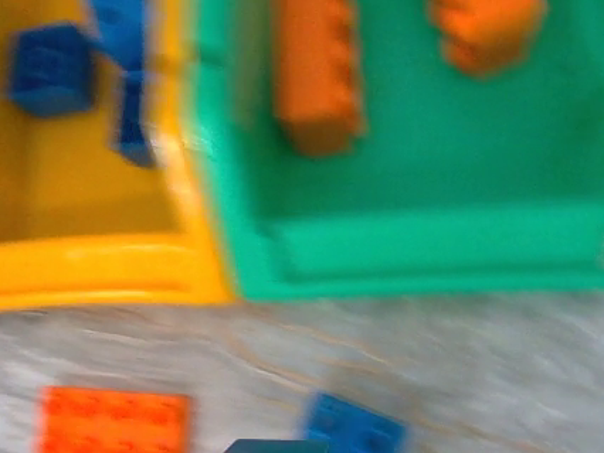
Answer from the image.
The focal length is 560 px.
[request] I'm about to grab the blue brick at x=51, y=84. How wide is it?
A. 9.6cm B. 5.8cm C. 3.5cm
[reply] C
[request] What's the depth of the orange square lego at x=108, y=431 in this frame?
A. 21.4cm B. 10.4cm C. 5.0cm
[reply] A
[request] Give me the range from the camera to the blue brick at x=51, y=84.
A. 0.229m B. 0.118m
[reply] A
